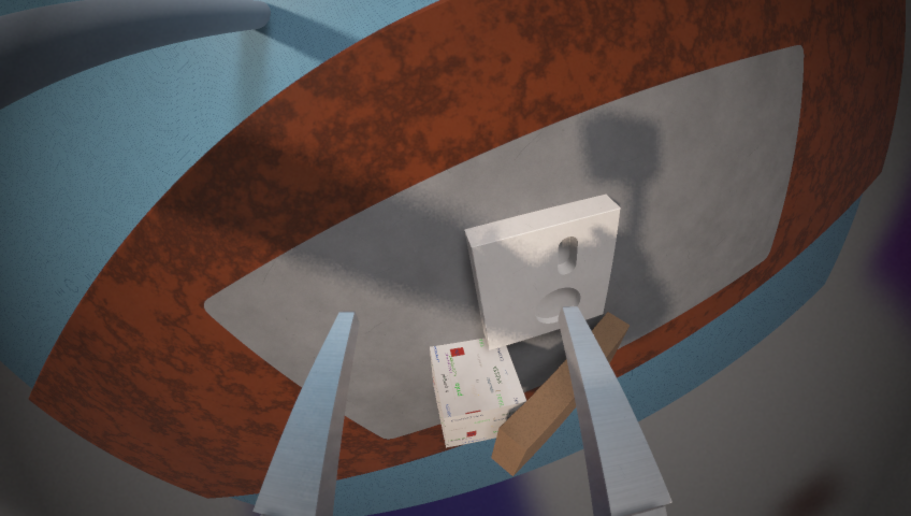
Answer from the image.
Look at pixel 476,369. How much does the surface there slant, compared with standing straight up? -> 0°
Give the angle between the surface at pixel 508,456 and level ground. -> 58°
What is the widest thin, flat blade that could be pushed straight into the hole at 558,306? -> 4 centimeters
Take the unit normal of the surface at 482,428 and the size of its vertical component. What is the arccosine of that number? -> 0°
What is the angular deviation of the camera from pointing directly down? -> 40°
